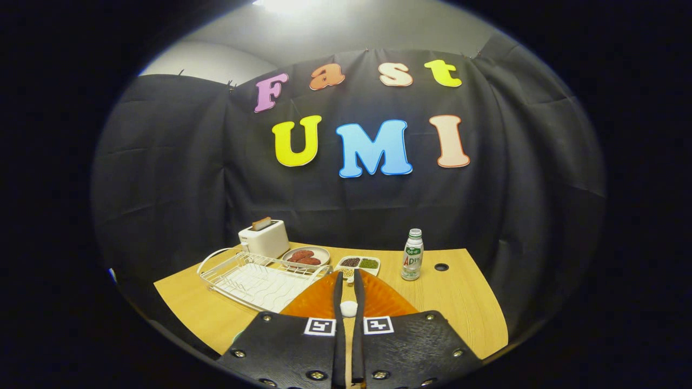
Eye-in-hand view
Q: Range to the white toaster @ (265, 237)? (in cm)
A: 64.6 cm
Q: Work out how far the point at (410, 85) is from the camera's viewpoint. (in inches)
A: 26.7 in
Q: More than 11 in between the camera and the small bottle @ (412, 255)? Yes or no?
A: yes
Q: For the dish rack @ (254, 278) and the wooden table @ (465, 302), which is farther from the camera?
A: the dish rack
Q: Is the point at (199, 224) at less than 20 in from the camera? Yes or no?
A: no
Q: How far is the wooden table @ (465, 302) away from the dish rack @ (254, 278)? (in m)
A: 0.680 m
